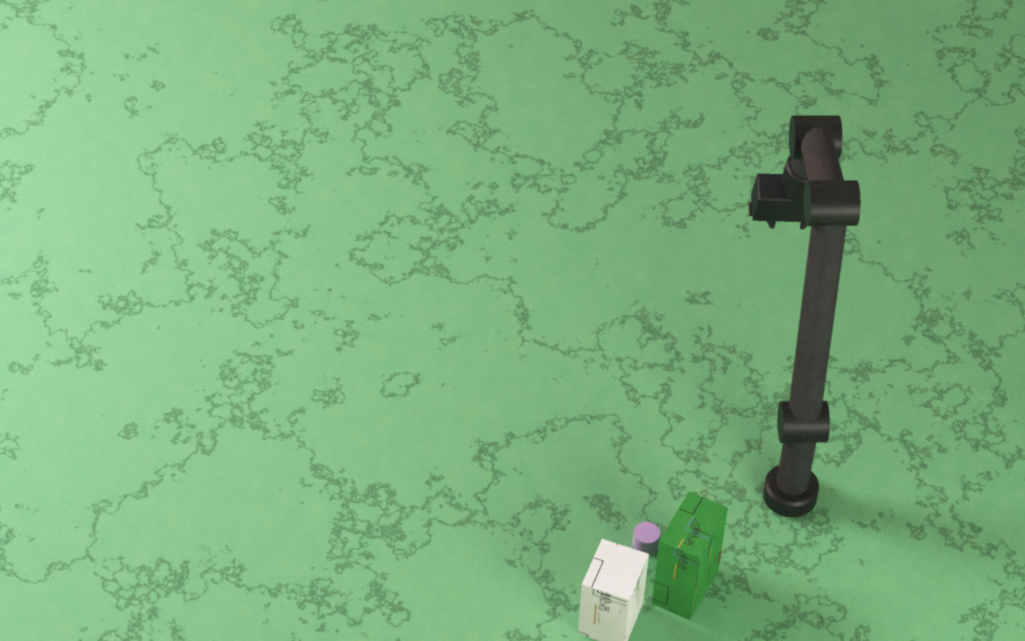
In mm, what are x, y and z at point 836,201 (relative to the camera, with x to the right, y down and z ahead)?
(415, -152, 3296)

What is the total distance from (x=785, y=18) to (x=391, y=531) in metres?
1.258

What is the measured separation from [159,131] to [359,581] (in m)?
0.944

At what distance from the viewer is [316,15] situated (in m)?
4.347

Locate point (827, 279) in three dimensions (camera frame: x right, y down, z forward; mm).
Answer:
(414, -54, 3380)

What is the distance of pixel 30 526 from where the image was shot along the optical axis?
3.642 metres

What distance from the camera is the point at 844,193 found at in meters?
3.300

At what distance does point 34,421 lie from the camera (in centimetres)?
376.5

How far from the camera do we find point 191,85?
4230mm

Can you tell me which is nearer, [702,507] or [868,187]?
[702,507]

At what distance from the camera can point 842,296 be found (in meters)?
3.965

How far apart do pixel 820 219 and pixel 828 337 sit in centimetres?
21.6

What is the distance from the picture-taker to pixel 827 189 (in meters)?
3.302

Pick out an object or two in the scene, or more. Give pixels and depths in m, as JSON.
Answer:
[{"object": "box", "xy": [612, 592], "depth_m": 3.449}]

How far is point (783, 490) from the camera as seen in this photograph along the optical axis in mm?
3670

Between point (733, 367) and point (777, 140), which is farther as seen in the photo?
point (777, 140)

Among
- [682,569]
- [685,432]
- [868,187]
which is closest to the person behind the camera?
[682,569]

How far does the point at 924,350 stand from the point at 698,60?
70.0cm
